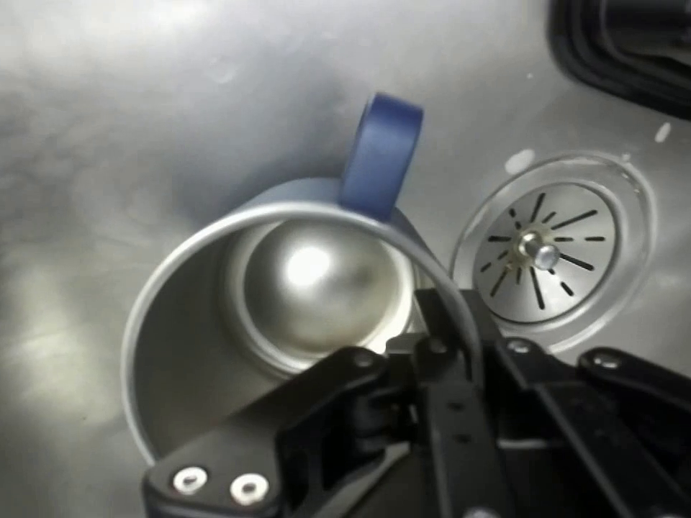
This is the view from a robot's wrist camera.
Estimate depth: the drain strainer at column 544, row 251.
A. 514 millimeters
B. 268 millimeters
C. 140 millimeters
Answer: B
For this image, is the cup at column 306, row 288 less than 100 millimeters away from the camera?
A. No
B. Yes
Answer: A
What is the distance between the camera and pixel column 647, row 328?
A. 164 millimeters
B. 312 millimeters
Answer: B
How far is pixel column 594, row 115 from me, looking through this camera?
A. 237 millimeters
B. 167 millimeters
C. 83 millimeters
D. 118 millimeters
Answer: A
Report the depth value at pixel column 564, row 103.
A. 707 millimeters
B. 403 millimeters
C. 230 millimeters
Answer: C
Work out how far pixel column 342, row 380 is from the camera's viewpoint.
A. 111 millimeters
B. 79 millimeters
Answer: A
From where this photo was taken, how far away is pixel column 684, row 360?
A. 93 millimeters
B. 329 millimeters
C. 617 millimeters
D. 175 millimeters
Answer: B
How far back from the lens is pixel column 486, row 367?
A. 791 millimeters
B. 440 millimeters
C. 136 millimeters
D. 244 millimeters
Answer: C
